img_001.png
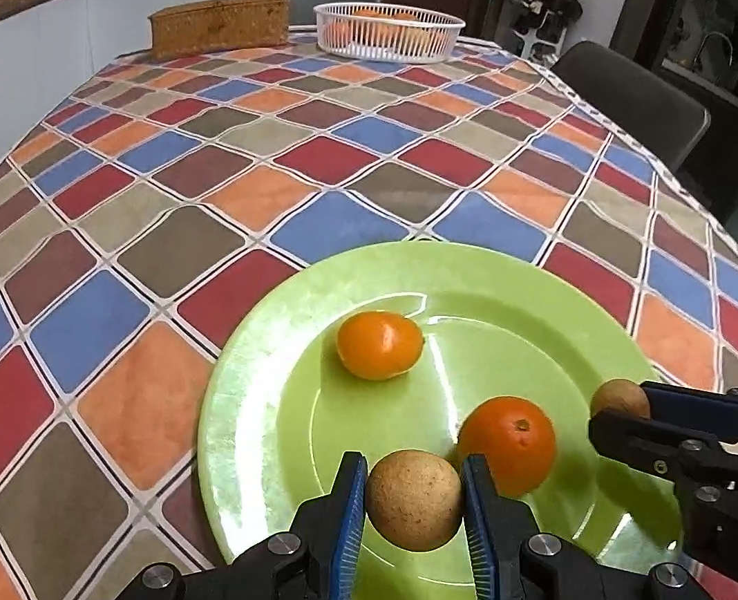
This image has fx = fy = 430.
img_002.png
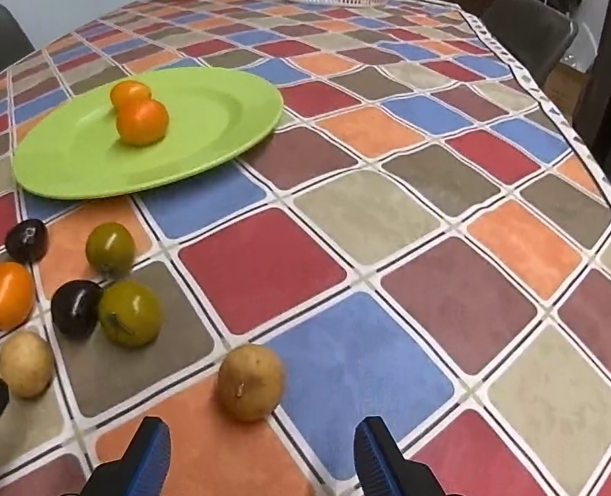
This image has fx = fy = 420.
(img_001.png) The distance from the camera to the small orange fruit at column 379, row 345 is 17 centimeters.
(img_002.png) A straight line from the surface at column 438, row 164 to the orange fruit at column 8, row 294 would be 29 centimeters long.
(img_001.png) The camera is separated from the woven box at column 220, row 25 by 61 centimeters.
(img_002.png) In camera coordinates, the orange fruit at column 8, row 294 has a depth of 16 centimeters.
